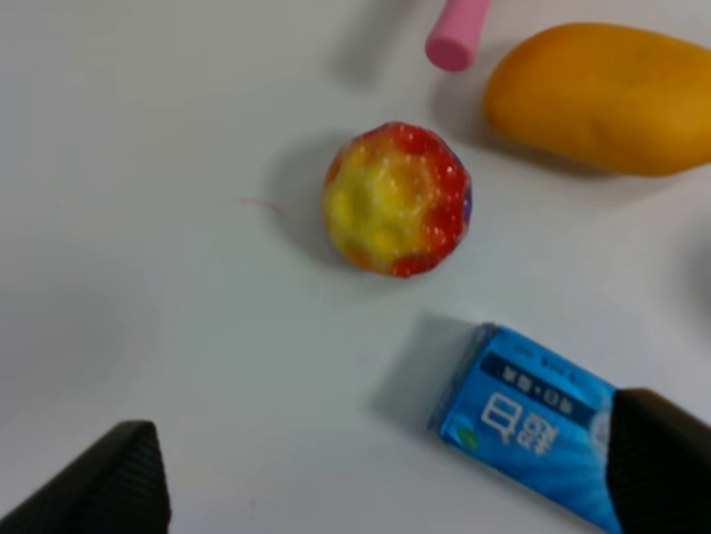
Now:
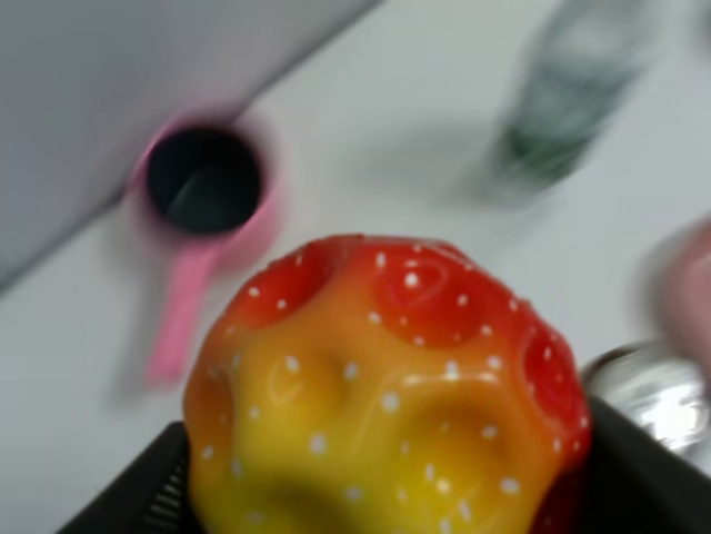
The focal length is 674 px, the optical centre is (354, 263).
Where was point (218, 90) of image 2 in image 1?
out of view
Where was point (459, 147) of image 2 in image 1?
out of view
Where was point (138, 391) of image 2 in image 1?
[369, 115]
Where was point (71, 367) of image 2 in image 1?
[298, 64]
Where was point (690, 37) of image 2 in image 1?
out of view
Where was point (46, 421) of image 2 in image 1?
[257, 116]
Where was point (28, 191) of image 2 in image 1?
out of view
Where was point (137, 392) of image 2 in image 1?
[367, 116]
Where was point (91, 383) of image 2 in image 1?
[317, 89]
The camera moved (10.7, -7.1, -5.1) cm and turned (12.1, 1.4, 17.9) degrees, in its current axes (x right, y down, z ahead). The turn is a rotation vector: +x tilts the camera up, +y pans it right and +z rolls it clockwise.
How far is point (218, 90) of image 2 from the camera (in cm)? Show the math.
Match in image 1: out of view, so can't triangulate
Depth: about 41.3 cm
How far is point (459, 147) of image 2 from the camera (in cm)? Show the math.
Match in image 1: out of view, so can't triangulate
Depth: about 40.3 cm
